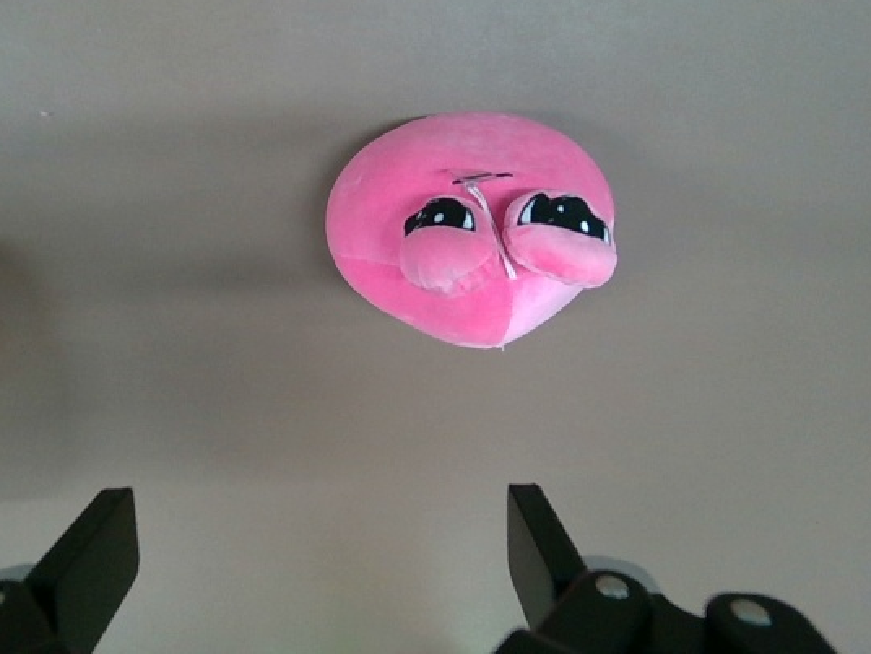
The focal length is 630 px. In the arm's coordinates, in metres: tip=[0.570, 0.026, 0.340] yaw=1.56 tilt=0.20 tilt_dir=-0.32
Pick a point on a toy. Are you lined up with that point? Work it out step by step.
Toy: at (470, 218)
Where the gripper would land: (365, 251)
Offset right in the image ≈ 0.056 m
Offset up in the image ≈ 0.036 m
Image right, in the arm's axes = (cos(yaw), sin(yaw)) = (cos(1.56), sin(1.56)) = (0.011, 1.000)
Image up, in the arm's axes = (-sin(yaw), cos(yaw)) = (-1.000, 0.011)
Move = offset right * image right + offset up * image up = 0.056 * (0.011, 1.000) + 0.036 * (-1.000, 0.011) = (-0.035, 0.056) m
Target = tip + move = (0.570, 0.026) + (-0.035, 0.056) = (0.535, 0.082) m
Length of the move = sqrt((-0.035)^2 + 0.056^2) = 0.066 m
Lined up (within 0.02 m)? 0.066 >= 0.02, so no
